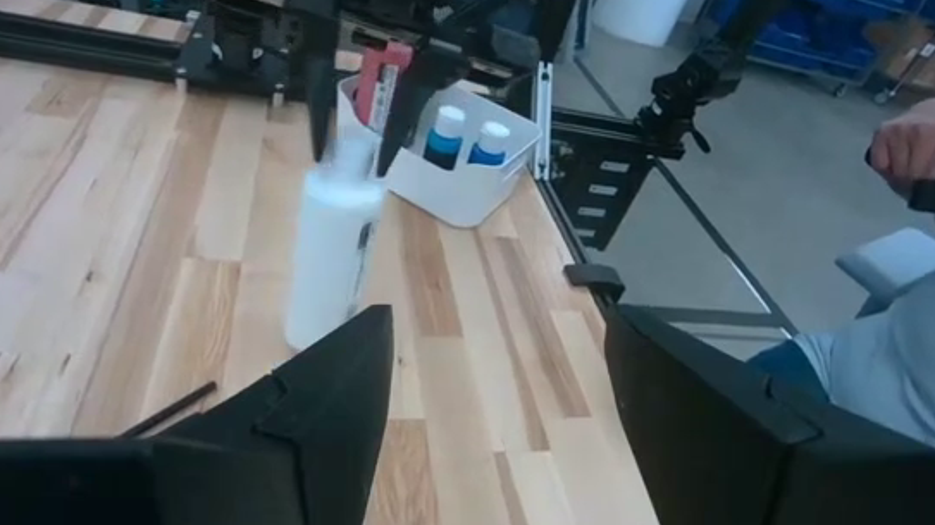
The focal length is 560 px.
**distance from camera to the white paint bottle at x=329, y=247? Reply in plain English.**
The depth is 338 millimetres.

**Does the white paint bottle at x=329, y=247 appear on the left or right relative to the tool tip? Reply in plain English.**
Left, I think.

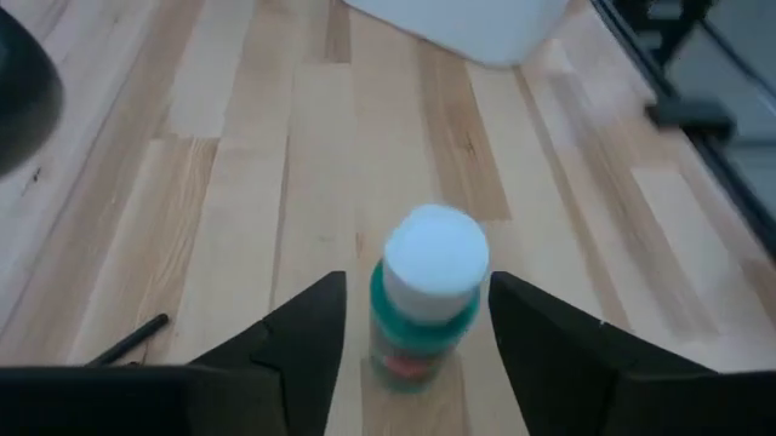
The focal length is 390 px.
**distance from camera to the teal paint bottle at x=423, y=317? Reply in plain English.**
The depth is 102 millimetres.

